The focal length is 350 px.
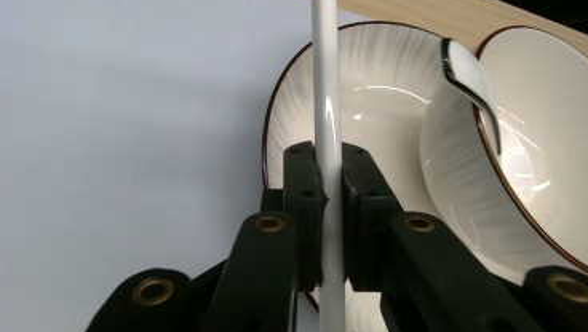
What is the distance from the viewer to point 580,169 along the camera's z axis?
17.6 cm

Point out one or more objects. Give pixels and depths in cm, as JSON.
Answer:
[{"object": "thin white stick", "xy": [328, 101], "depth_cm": 9.8}]

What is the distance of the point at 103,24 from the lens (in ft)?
0.545

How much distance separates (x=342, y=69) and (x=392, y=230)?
13.5cm

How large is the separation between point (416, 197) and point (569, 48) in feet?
0.342

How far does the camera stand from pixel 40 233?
128mm

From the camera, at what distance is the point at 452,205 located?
144 mm

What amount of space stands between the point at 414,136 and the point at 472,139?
77 mm

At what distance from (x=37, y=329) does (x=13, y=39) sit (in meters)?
0.117

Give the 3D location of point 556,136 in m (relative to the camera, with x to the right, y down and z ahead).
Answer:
(0.142, -0.016, 0.184)

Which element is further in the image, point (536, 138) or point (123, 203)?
point (536, 138)

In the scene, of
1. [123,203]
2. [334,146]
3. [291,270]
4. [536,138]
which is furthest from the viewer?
[536,138]

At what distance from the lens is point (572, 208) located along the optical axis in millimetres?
171

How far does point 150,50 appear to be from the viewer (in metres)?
0.171

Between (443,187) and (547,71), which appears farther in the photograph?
(547,71)

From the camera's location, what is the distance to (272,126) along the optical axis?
0.475 feet

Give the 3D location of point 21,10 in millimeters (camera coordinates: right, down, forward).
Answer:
(-118, -68, 153)

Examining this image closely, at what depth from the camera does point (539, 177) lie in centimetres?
18.5
